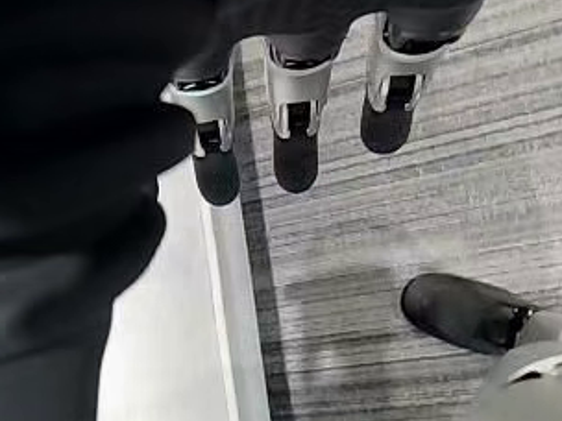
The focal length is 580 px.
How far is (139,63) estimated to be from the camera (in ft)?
0.195

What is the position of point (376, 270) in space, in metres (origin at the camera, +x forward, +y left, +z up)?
(0.644, -0.101, -0.065)

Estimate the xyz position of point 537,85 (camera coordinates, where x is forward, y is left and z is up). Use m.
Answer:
(0.627, -0.254, 0.125)

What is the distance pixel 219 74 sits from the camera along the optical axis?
13.9 centimetres

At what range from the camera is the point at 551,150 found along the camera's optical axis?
62.0cm

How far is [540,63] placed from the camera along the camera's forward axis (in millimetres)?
628

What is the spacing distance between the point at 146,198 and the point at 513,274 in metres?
0.606

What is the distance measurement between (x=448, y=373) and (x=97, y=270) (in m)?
0.613

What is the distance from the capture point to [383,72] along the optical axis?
164 mm

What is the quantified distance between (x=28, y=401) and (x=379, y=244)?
599 mm

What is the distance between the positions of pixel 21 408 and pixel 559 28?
2.209 ft

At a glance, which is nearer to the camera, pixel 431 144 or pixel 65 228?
pixel 65 228

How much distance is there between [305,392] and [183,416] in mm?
339

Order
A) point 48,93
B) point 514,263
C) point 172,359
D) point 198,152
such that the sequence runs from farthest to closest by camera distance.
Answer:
point 514,263 → point 172,359 → point 198,152 → point 48,93

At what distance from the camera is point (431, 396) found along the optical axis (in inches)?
24.56

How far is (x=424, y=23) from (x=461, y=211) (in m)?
0.525

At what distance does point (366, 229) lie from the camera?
2.131 ft

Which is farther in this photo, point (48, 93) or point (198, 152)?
point (198, 152)

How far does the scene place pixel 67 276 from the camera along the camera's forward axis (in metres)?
0.059

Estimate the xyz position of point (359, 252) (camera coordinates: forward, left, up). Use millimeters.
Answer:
(649, -84, -46)

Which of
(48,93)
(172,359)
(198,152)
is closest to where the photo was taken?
(48,93)

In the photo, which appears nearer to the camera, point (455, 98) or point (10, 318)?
point (10, 318)

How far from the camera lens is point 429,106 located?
2.118ft
